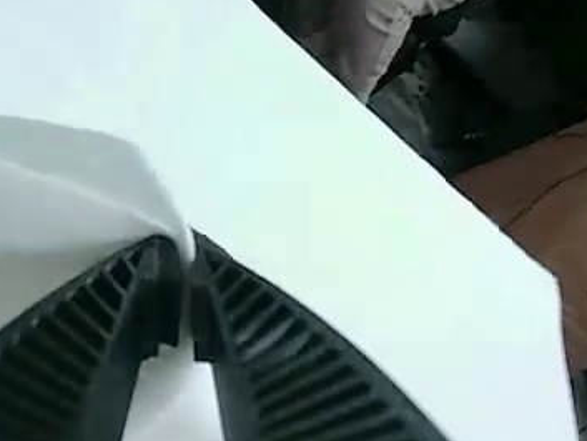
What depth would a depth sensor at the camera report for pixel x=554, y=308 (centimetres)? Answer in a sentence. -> The depth of pixel x=554, y=308 is 59.2 centimetres.
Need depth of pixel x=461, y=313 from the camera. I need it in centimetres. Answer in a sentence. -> Measured from the camera, pixel x=461, y=313 is 47.9 centimetres away.
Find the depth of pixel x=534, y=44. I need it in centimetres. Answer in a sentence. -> Seen from the camera, pixel x=534, y=44 lies at a depth of 168.5 centimetres.
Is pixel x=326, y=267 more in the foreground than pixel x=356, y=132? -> yes
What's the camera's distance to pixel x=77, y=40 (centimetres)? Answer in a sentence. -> From the viewpoint of this photo, pixel x=77, y=40 is 31.4 centimetres away.
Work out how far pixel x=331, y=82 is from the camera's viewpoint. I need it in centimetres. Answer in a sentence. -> Pixel x=331, y=82 has a depth from the camera of 47.0 centimetres.
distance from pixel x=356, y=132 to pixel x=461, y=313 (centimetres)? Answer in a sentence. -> Taking depth into account, pixel x=356, y=132 and pixel x=461, y=313 are 12.8 centimetres apart.
